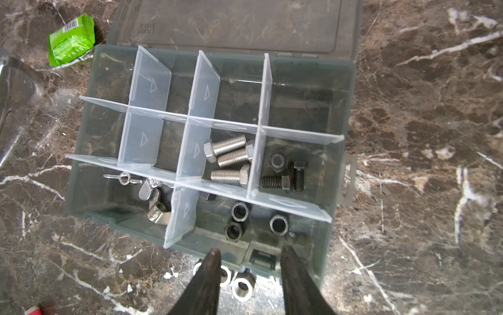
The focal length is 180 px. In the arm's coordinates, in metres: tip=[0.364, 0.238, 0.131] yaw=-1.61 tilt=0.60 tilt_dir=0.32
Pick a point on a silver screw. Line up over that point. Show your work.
Silver screw: at (241, 155)
Spot straight below the gripper: (272, 210)
Gap right in the image ~ -0.032 m
Gap up in the image ~ 0.060 m
Image right, in the arm's axes = (cos(yaw), sin(yaw)) = (cos(-1.61), sin(-1.61)) = (-0.039, -0.999)
Image up, in the arm's axes = (-sin(yaw), cos(yaw)) = (0.999, -0.039)
Move = gap right * image right + gap up * image up = -0.032 * (-0.039, -0.999) + 0.060 * (0.999, -0.039) = (0.061, 0.030) m
Target = tip + move = (0.364, 0.238) + (0.061, 0.030) = (0.425, 0.268) m
Distance to move = sqrt(0.061**2 + 0.030**2) = 0.068 m
Lined up already (within 0.02 m)? 0.068 >= 0.02, so no
